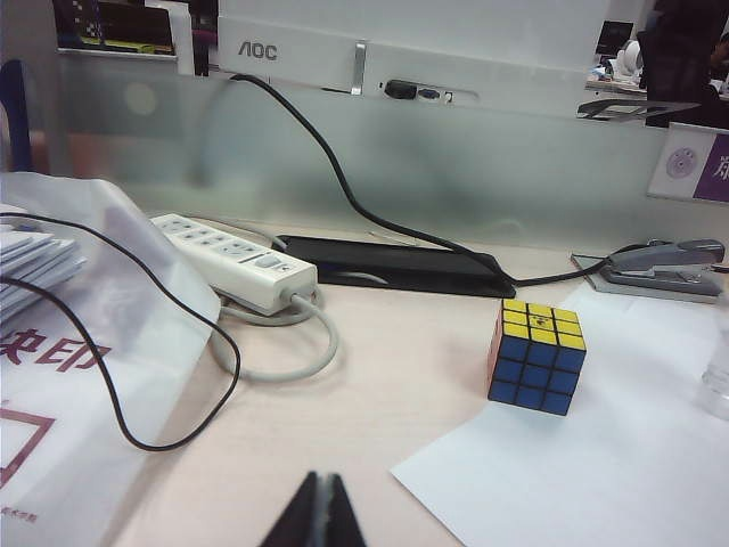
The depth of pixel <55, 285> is 36.7 centimetres.
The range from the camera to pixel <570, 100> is 71.2 centimetres.
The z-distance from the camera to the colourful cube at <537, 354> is 35.9 centimetres.
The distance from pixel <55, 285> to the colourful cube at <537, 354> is 34.2 centimetres.
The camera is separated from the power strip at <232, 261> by 44.3 centimetres.
